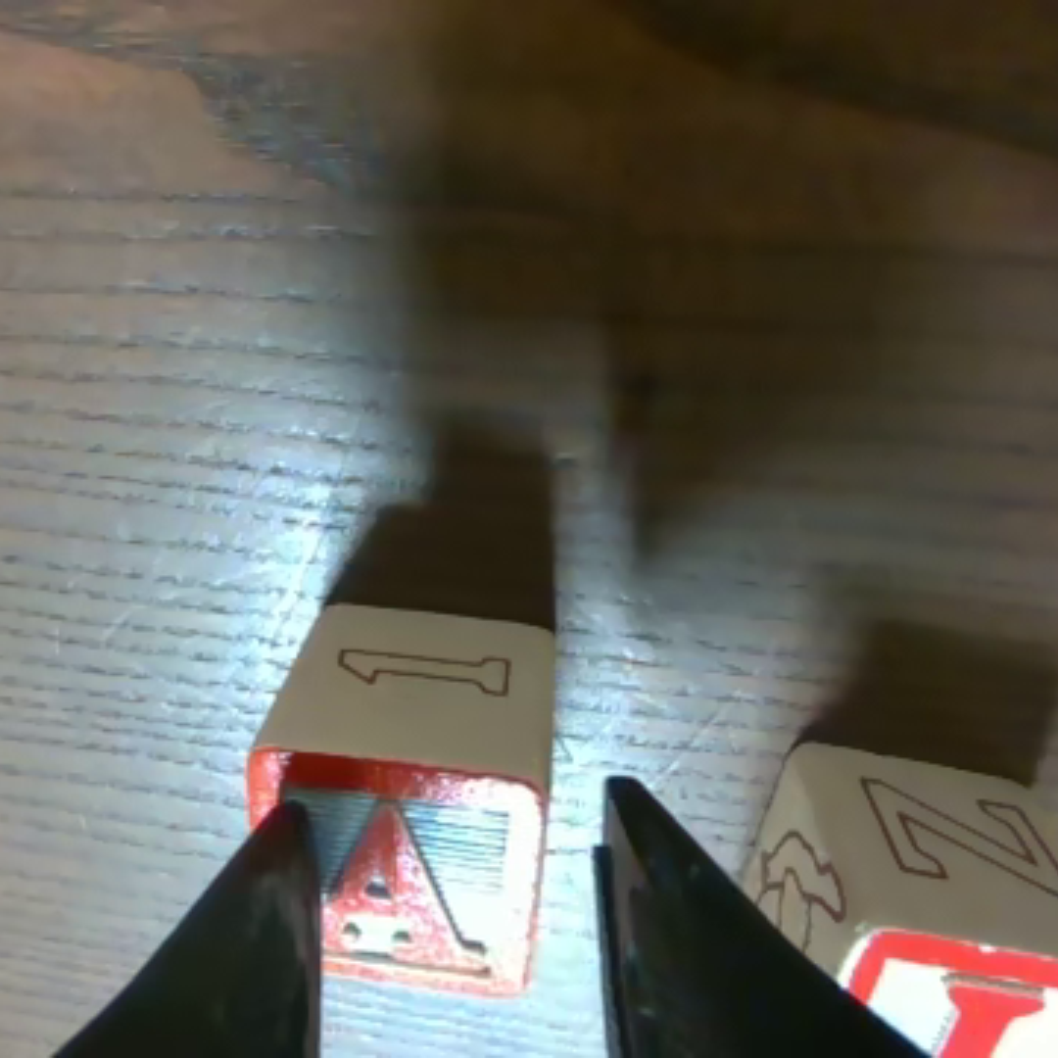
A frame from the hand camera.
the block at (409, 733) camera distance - 9.6 cm
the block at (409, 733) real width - 2.9 cm
